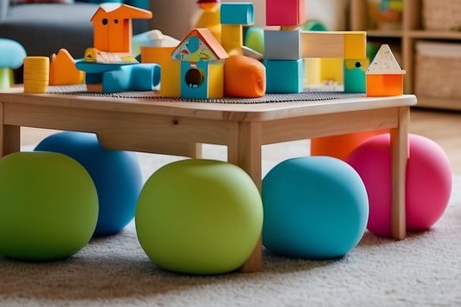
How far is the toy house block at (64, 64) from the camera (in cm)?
277.7
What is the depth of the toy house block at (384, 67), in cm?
263.7
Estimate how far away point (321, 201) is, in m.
2.396
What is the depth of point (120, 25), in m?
2.688
